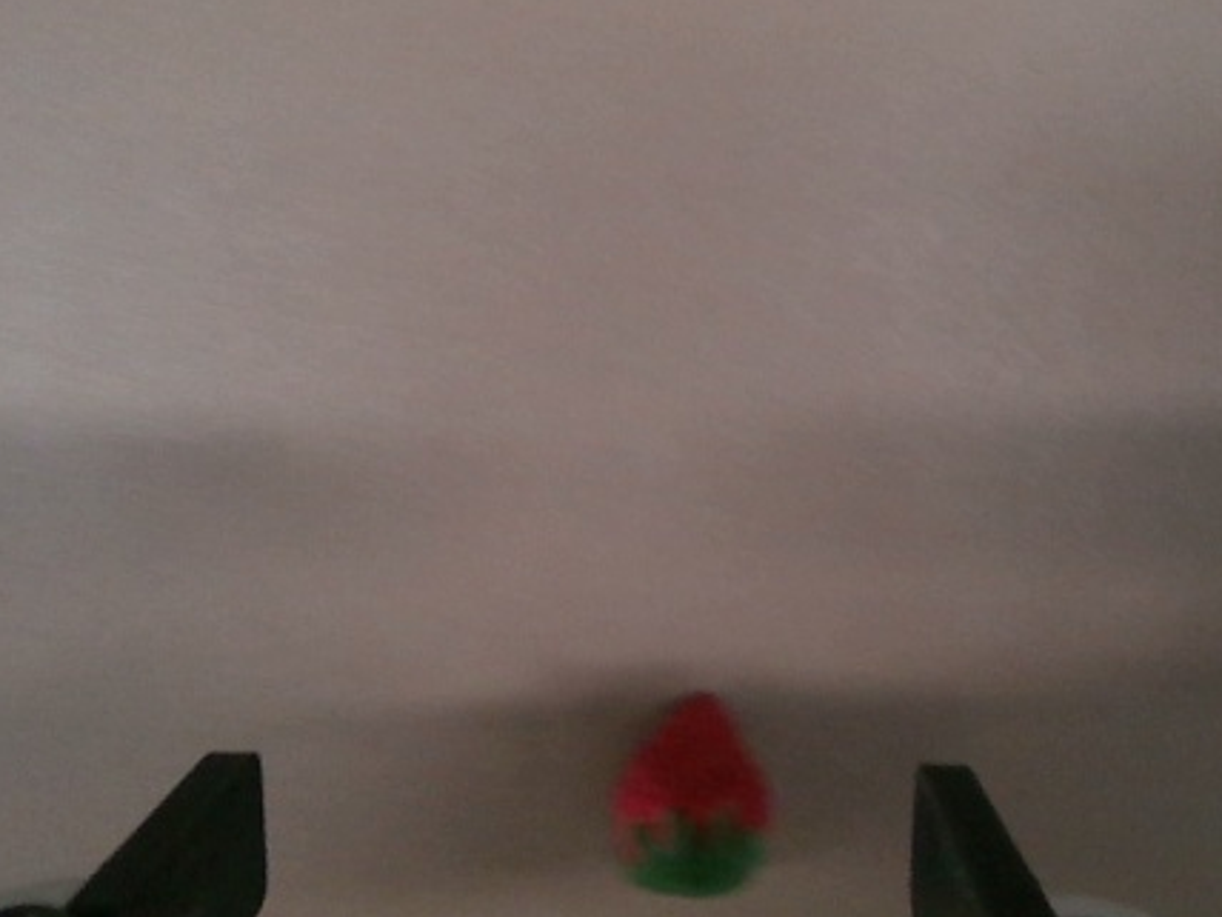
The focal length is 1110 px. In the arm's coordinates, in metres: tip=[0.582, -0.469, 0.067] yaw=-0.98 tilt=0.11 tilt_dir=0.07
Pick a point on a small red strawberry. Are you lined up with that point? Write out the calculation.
Small red strawberry: pixel (692, 801)
Where the gripper would land: (594, 702)
Error right in the picture ≈ 0.019 m
Error up in the picture ≈ -0.015 m
Picture right, in the arm's axes = (cos(yaw), sin(yaw)) = (cos(-0.98), sin(-0.98)) = (0.557, -0.830)
Picture up, in the arm's axes = (-sin(yaw), cos(yaw)) = (0.830, 0.557)
Move = error right · picture right + error up · picture up = 0.019 · (0.557, -0.830) + (-0.015) · (0.830, 0.557) = (-0.002, -0.024) m
Goal = tip + move = (0.582, -0.469) + (-0.002, -0.024) = (0.580, -0.493) m
Length of the move = √((-0.002)² + (-0.024)²) = 0.024 m
Lined up (within 0.02 m)? 0.024 ≥ 0.02, so no
